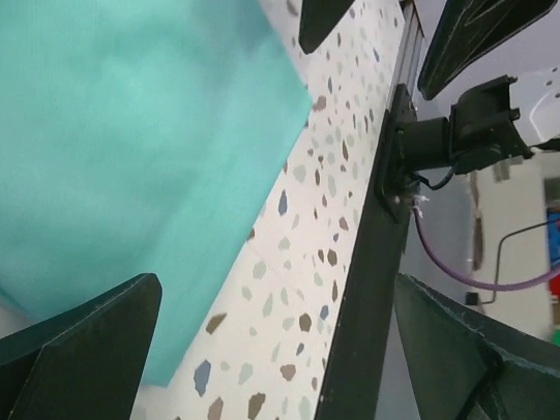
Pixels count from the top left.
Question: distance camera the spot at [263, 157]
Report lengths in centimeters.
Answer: 28 centimeters

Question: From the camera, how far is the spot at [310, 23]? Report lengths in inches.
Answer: 10 inches

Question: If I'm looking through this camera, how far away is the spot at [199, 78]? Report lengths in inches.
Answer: 10 inches

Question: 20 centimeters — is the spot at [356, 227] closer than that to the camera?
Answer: no

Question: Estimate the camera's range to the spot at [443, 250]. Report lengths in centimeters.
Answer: 70 centimeters

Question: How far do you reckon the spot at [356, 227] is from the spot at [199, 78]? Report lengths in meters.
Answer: 0.24 meters

